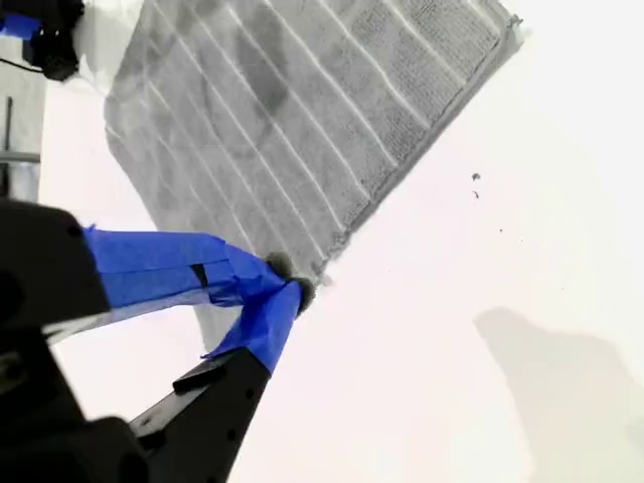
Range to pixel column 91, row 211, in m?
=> 0.556 m
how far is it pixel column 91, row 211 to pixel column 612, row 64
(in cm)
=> 55.1 cm
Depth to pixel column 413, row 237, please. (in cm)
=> 24.0 cm
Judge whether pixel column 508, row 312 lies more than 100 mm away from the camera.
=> yes
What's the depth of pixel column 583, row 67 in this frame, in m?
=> 0.182 m
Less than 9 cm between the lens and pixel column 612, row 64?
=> no
